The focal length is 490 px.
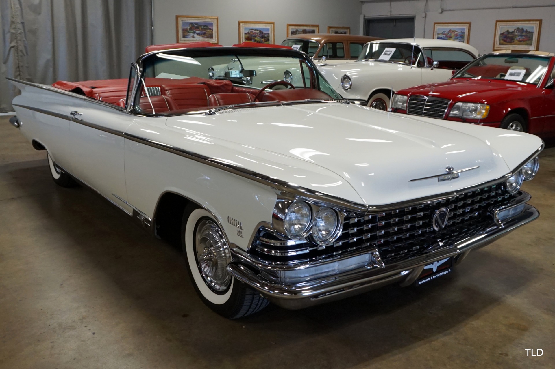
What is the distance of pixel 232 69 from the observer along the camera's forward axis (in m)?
3.41

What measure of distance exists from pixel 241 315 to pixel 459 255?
106 cm

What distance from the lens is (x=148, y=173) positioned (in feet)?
8.31

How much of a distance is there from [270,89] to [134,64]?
92cm

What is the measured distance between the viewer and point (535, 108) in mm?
5738

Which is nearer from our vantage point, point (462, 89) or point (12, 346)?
point (12, 346)

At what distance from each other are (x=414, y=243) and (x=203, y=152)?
3.31 feet

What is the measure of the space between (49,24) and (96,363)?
881 cm

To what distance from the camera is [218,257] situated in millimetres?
2301

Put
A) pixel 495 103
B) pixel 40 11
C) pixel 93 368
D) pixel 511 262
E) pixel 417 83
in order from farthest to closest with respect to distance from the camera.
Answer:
pixel 40 11 > pixel 417 83 > pixel 495 103 > pixel 511 262 > pixel 93 368

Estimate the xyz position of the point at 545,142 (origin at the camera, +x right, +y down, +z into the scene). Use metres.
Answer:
(3.81, -0.60, 6.94)

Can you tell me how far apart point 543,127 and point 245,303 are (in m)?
5.21

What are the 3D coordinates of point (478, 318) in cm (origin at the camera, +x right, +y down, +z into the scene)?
(99, 66, 241)

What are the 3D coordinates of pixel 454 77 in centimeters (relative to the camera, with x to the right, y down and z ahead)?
(238, -144, 658)

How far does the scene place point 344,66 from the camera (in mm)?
7164

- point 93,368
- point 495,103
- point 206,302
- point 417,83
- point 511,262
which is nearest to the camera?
point 93,368

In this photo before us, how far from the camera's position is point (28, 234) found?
3438 millimetres

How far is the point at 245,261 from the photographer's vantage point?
1.93m

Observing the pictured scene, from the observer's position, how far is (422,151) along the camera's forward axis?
216 cm

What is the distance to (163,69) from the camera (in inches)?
131

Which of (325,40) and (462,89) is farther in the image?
(325,40)

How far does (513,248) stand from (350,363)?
70.6 inches

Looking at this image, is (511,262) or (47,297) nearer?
(47,297)
